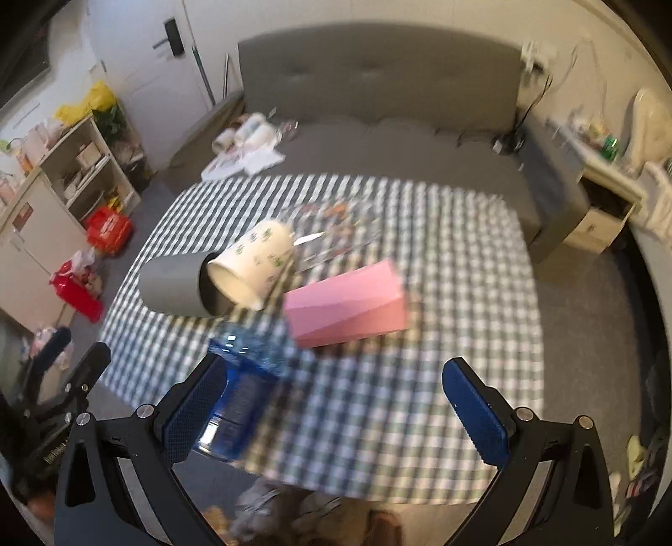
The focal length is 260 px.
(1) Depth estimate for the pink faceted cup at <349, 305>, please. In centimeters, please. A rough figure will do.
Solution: 21 cm from the camera.
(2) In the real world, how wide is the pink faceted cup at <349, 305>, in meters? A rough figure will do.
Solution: I'd estimate 0.06 m.
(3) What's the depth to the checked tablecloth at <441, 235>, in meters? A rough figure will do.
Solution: Maybe 0.30 m.
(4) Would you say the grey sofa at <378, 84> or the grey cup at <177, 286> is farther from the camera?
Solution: Probably the grey sofa.
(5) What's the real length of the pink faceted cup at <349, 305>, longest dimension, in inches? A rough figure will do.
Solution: Roughly 4 in at its longest.
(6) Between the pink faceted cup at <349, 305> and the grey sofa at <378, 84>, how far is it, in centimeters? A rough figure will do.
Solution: Looks like 97 cm.
